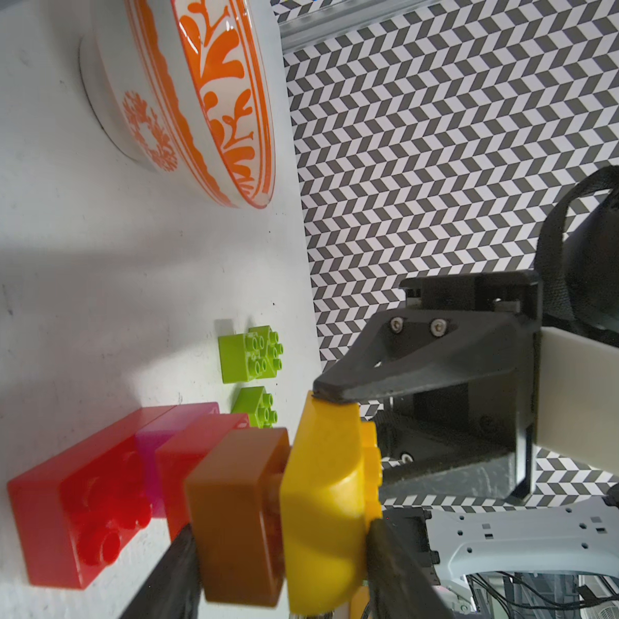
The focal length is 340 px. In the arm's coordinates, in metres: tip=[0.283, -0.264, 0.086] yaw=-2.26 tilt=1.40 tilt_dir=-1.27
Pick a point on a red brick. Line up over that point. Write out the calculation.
Red brick: pixel (74, 515)
Where the gripper would land: (115, 530)
Offset right in the image ≈ -0.015 m
Offset up in the image ≈ 0.004 m
Image right, in the arm's axes = (cos(yaw), sin(yaw)) = (cos(-2.26), sin(-2.26)) = (-0.636, -0.772)
Image up, in the arm's axes = (-sin(yaw), cos(yaw)) = (0.772, -0.636)
Move = offset right * image right + offset up * image up = -0.015 * (-0.636, -0.772) + 0.004 * (0.772, -0.636) = (0.013, 0.009) m
New position = tip + move = (0.283, -0.264) + (0.013, 0.009) = (0.296, -0.255) m
Length of the move = sqrt(0.013^2 + 0.009^2) = 0.016 m
Lined up before moving (within 0.02 m)? 0.016 < 0.02, so yes
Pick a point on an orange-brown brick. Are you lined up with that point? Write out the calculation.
Orange-brown brick: pixel (238, 524)
Where the gripper would land: (115, 530)
Offset right in the image ≈ -0.021 m (measured in the arm's xy plane; from this camera angle, the point appears right of the landing spot)
Offset up in the image ≈ 0.001 m
Image right, in the arm's axes = (cos(yaw), sin(yaw)) = (cos(-2.26), sin(-2.26)) = (-0.636, -0.772)
Image up, in the arm's axes = (-sin(yaw), cos(yaw)) = (0.772, -0.636)
Move = offset right * image right + offset up * image up = -0.021 * (-0.636, -0.772) + 0.001 * (0.772, -0.636) = (0.014, 0.016) m
New position = tip + move = (0.283, -0.264) + (0.014, 0.016) = (0.297, -0.248) m
Length of the move = sqrt(0.014^2 + 0.016^2) = 0.021 m
Lined up (within 0.02 m)? 0.021 >= 0.02, so no
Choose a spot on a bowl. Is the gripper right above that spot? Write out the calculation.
Bowl: pixel (116, 81)
Where the gripper would land: (115, 530)
Offset right in the image ≈ -0.053 m
Offset up in the image ≈ 0.132 m
Image right, in the arm's axes = (cos(yaw), sin(yaw)) = (cos(-2.26), sin(-2.26)) = (-0.636, -0.772)
Image up, in the arm's axes = (-sin(yaw), cos(yaw)) = (0.772, -0.636)
Move = offset right * image right + offset up * image up = -0.053 * (-0.636, -0.772) + 0.132 * (0.772, -0.636) = (0.136, -0.043) m
New position = tip + move = (0.283, -0.264) + (0.136, -0.043) = (0.419, -0.307) m
Length of the move = sqrt(0.136^2 + (-0.043)^2) = 0.143 m
Lined up (within 0.02 m)? 0.143 >= 0.02, so no
